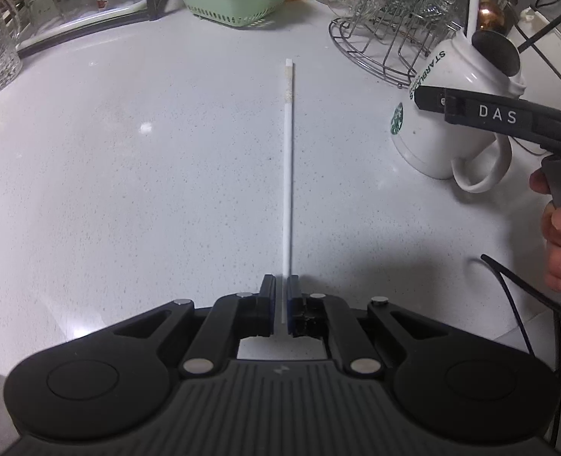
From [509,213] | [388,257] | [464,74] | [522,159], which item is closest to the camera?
[464,74]

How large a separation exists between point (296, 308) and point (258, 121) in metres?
0.174

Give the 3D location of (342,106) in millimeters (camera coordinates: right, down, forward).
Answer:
(59, -115, 250)

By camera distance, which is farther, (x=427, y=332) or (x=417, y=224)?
(x=417, y=224)

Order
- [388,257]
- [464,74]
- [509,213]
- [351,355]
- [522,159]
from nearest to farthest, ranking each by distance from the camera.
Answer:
[351,355], [464,74], [388,257], [509,213], [522,159]

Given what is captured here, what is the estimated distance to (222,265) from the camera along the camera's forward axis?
0.594ft

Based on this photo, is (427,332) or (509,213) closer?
(427,332)

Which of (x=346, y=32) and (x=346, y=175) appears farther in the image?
(x=346, y=32)

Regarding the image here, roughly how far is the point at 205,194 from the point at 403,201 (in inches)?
6.15

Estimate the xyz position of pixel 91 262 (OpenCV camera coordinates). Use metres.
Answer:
(-0.131, 0.025, 0.166)

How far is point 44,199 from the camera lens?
0.575 feet

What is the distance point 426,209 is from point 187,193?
0.192 metres

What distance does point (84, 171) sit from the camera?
0.190 metres

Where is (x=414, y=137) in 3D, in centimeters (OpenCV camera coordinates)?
(11.0, -7.4, 20.8)

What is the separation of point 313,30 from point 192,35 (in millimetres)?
153

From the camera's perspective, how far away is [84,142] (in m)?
0.199

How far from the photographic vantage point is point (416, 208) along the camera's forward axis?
0.717 ft

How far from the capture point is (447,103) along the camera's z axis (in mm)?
135

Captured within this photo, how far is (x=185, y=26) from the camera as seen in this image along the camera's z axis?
27.7 cm

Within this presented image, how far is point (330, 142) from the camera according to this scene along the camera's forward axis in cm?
23.0

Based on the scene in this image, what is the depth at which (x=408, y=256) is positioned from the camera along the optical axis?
0.662ft

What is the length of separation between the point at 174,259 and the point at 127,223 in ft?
0.149

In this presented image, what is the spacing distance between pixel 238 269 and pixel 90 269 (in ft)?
0.345
